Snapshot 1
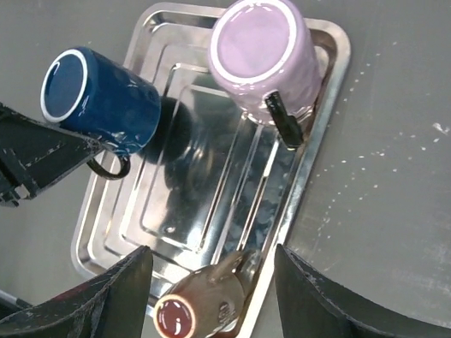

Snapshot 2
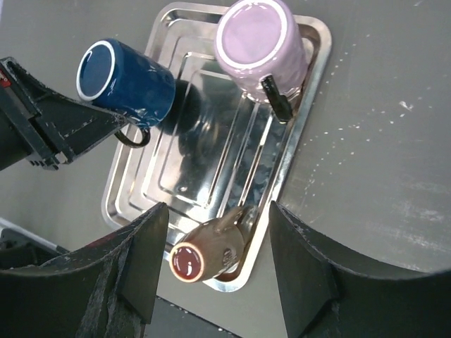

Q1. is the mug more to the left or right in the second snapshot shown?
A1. left

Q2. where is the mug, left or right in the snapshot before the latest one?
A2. left

